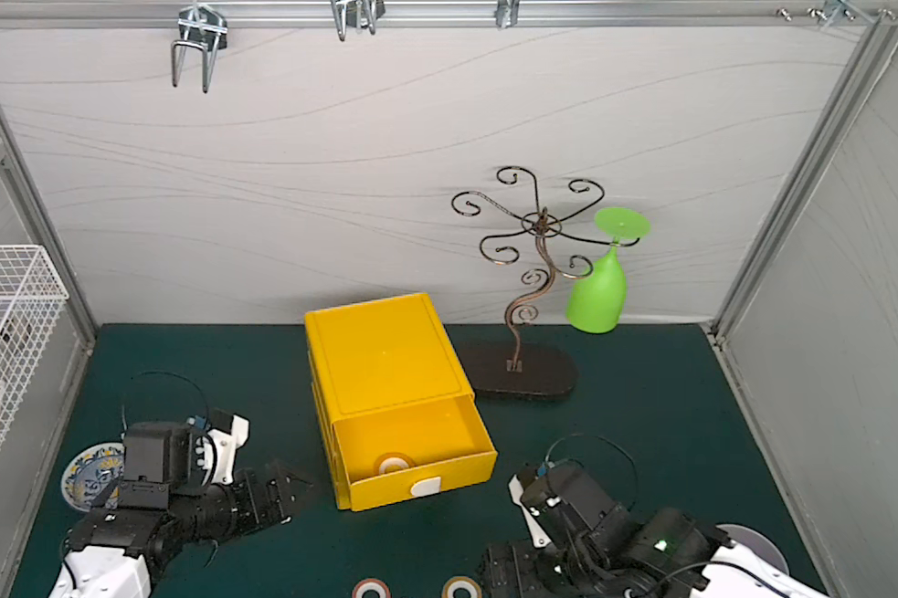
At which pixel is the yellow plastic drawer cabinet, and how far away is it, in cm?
(396, 406), 82.5 cm
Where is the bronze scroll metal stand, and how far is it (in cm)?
(516, 363), 116.2 cm
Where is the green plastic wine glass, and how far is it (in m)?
(594, 299), 0.973 m
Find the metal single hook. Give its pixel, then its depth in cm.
(507, 8), 79.6 cm
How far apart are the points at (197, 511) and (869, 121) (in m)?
1.014
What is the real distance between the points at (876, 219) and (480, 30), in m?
0.592
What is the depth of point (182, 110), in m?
0.941
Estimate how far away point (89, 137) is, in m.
0.977
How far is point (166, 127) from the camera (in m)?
0.974
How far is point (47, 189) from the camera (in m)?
1.050
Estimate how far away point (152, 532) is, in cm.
58.1
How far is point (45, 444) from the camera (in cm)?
113.2
